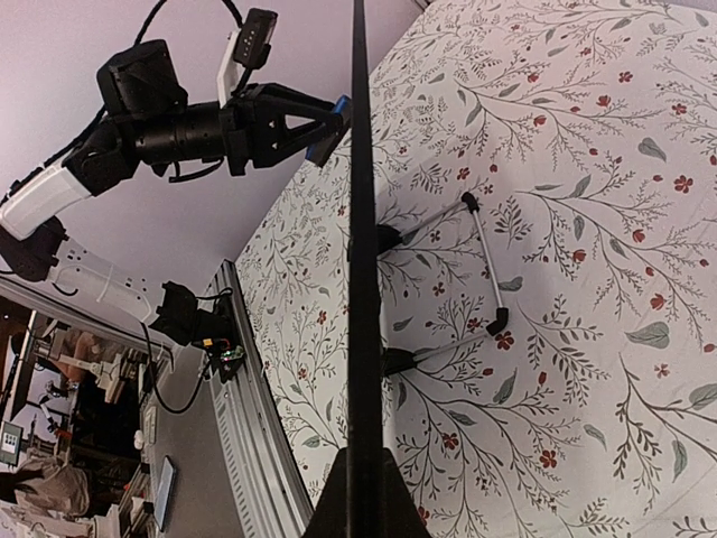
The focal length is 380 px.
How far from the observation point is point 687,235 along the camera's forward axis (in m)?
0.209

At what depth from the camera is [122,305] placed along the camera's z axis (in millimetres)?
519

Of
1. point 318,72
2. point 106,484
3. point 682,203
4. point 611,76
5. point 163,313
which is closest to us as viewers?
point 682,203

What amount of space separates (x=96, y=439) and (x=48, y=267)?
3.641m

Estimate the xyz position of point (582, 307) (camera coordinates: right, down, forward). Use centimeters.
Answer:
(16.9, 3.1, 25.7)

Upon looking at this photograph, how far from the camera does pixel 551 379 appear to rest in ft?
0.834

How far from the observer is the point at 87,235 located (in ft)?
2.195

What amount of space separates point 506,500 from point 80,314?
0.925 meters

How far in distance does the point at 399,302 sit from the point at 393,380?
84 millimetres

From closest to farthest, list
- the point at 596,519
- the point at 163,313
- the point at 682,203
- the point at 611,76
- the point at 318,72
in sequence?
the point at 596,519
the point at 682,203
the point at 611,76
the point at 163,313
the point at 318,72

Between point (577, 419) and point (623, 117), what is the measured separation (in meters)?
0.268

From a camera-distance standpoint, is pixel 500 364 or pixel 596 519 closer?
pixel 596 519

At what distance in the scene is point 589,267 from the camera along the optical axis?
264 millimetres

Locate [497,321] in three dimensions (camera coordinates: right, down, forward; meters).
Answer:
(0.115, 0.045, 0.303)

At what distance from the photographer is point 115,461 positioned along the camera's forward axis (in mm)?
2485

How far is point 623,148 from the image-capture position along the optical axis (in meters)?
0.270

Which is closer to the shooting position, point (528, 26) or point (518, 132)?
point (518, 132)

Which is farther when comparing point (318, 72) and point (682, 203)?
point (318, 72)

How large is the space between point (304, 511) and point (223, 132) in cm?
40.3

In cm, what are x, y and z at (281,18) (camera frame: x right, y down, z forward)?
(-15.1, -47.8, 61.7)

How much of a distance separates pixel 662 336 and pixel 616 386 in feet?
0.156

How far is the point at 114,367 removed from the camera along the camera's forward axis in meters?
1.322

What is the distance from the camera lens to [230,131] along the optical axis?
0.982ft
